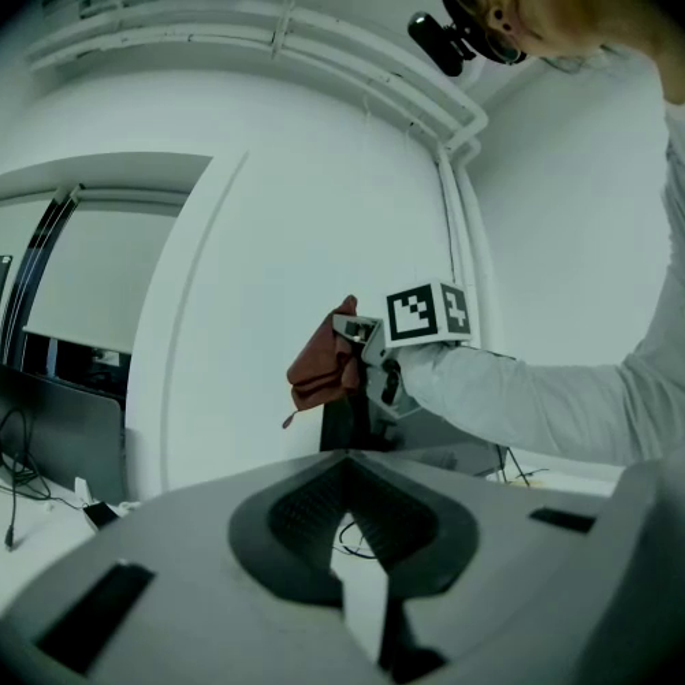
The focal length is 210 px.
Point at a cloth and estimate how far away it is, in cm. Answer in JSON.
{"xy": [324, 375], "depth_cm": 33.2}
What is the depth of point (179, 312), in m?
0.423
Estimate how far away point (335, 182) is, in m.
0.682
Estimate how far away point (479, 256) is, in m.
0.971
